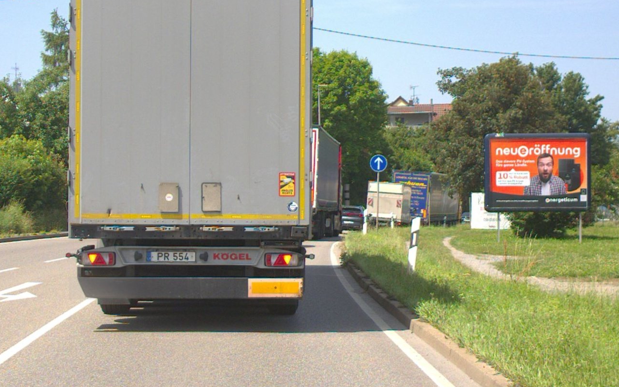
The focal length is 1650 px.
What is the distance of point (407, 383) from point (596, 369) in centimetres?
168

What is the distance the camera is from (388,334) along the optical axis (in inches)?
689

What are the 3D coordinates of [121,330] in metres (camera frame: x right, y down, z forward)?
(-2.02, 1.46, 17.64)

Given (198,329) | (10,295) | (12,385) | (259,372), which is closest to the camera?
(12,385)

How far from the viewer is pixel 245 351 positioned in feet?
51.1

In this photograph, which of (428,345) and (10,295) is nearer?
(428,345)

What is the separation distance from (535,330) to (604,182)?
169 feet

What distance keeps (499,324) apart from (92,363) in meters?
4.05

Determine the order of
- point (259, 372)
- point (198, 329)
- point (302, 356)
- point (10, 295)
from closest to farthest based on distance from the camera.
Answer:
point (259, 372)
point (302, 356)
point (198, 329)
point (10, 295)

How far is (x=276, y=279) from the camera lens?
17.2m

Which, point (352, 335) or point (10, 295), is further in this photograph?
point (10, 295)

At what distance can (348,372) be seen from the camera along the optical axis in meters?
13.7

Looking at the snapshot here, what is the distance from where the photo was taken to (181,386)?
12.7 meters

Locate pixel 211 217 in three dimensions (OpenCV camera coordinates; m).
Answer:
(-1.01, 0.24, 16.90)

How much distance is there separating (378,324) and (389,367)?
462 cm

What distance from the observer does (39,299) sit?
22.4m

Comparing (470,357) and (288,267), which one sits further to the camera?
(288,267)

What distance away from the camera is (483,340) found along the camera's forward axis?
14202 mm

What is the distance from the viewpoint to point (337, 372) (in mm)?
13764

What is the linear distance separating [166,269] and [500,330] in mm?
4112

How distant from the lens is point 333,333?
1752cm

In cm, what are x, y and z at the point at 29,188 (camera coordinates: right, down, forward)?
(-964, -18, 5653)

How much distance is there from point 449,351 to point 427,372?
1.69 m
